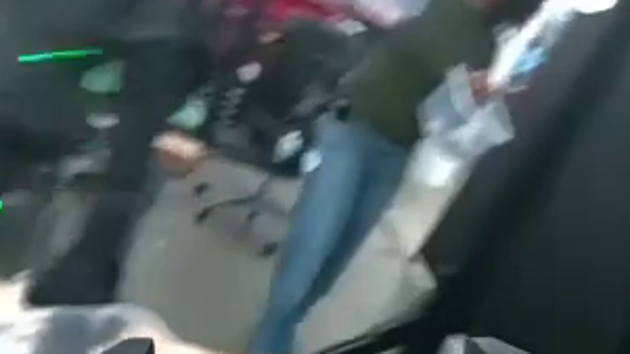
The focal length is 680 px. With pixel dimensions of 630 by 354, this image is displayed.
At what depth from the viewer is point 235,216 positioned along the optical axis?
3.954 meters

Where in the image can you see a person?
(390, 145)

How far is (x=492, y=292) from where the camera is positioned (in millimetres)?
732

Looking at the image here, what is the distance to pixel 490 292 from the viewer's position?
724mm

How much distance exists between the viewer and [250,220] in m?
3.990

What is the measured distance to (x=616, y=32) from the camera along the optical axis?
0.658 metres

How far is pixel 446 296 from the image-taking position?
2.370 ft

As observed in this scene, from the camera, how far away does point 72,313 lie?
651 millimetres
